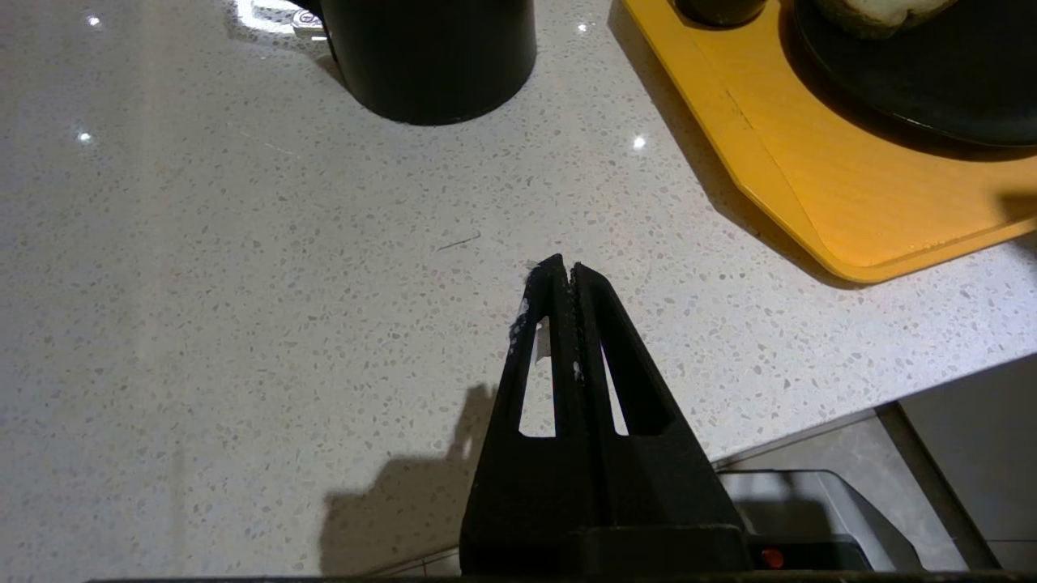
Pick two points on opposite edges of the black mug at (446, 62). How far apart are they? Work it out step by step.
Real size ≈ 12.3 cm
Opposite edges: (335, 62), (534, 62)
Apparent size = 534 − 335 = 199 px
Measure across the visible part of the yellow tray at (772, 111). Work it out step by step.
Real size ≈ 23.1 cm
Opposite edges: (640, 29), (987, 245)
Apparent size = √((987 − 640)² + (245 − 29)²) = 409 px
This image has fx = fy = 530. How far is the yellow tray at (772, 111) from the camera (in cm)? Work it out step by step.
Depth = focal length × real size / apparent size = 530 × 23.1 / 409 = 29.9 cm
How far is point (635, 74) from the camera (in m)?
0.356
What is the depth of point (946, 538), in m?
0.996
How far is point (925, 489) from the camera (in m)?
1.030
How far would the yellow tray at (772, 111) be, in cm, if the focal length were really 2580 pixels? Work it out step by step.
Depth = focal length × real size / apparent size = 2580 × 23.1 / 409 = 145.7 cm
